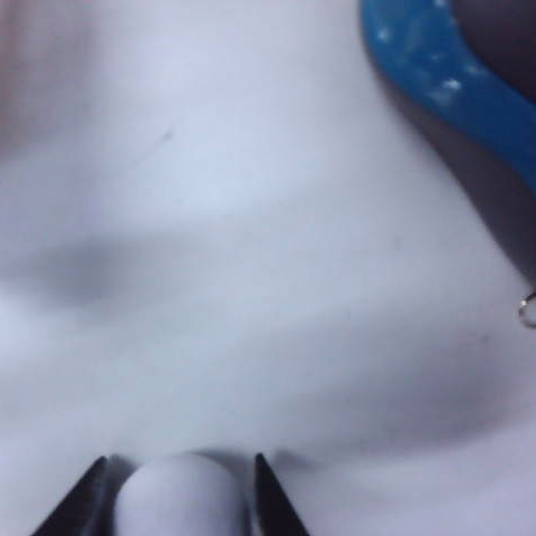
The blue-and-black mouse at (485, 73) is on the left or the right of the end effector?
right

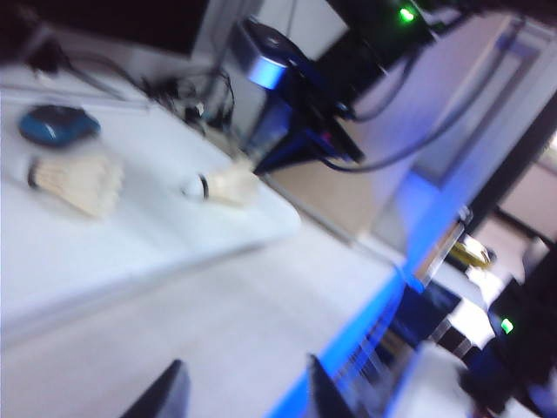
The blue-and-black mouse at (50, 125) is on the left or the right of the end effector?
left

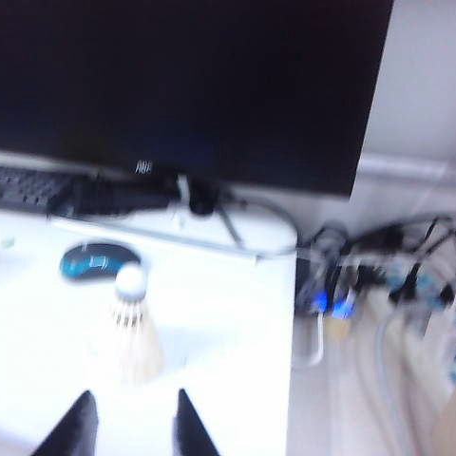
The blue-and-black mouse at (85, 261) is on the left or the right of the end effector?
left

